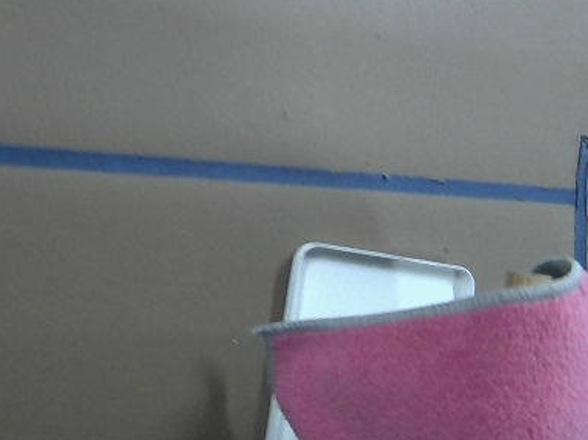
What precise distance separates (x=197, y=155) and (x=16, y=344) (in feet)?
0.406

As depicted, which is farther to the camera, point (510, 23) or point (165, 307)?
point (510, 23)

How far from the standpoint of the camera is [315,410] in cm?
28.9

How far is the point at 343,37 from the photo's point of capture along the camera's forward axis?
38.9 centimetres

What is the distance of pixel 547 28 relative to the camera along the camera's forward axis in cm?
44.2

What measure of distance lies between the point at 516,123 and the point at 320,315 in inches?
6.62

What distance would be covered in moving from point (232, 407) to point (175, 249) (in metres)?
0.084

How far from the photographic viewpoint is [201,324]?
356 millimetres

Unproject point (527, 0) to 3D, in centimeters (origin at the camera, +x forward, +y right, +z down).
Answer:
(43.7, 14.1, -13.3)

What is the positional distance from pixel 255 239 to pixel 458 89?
0.151m

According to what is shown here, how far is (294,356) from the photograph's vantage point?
29.7cm

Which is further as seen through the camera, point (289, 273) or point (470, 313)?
point (289, 273)

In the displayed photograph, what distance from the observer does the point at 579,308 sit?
10.03 inches

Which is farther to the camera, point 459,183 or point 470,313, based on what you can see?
point 459,183

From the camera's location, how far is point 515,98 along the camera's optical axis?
1.417 feet

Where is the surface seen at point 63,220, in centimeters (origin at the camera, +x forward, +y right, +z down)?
(33.1, -10.8, 0.0)

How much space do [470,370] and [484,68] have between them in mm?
227

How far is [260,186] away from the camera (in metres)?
0.369

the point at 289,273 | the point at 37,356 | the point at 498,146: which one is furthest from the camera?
the point at 498,146

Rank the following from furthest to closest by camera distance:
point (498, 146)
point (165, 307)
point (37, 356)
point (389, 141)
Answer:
point (498, 146), point (389, 141), point (165, 307), point (37, 356)

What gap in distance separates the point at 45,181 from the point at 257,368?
0.462 feet

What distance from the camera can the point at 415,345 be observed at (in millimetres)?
264

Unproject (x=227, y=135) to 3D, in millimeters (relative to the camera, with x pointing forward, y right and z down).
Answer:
(363, -34, -43)
